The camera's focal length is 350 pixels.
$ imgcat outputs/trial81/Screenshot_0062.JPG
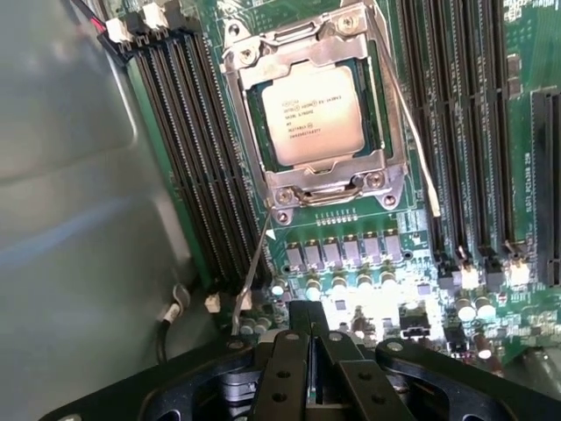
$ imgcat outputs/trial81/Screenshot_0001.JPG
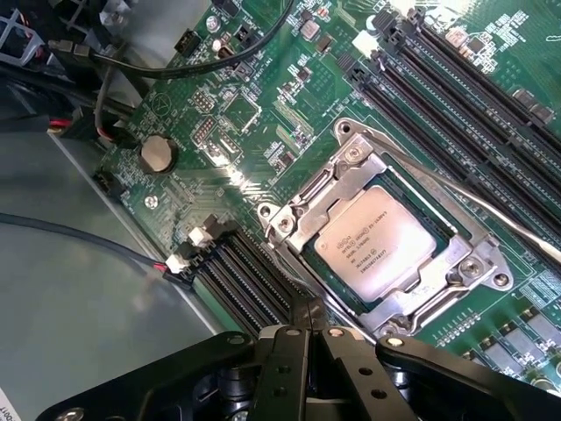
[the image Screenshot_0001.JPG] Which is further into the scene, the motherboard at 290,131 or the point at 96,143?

That's the point at 96,143.

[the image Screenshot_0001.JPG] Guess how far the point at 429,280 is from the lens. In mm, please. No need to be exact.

It's about 148 mm away.

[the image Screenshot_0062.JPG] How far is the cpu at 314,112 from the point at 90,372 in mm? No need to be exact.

roughly 146 mm

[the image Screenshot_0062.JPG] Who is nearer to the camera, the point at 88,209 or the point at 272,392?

It's the point at 272,392.

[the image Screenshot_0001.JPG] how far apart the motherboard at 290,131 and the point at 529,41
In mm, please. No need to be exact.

Roughly 104 mm.

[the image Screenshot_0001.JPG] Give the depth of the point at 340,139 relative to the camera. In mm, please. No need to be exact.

Its depth is about 161 mm.

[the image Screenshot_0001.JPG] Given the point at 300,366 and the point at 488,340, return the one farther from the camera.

The point at 488,340 sits farther back.

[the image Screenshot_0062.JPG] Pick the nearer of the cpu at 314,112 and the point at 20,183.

It looks like the point at 20,183 is nearer.

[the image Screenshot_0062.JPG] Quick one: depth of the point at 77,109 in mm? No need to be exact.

149 mm from the camera.

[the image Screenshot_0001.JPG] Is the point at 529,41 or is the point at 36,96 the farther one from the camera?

That's the point at 36,96.

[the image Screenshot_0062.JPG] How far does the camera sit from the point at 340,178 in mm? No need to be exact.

Looks like 166 mm.

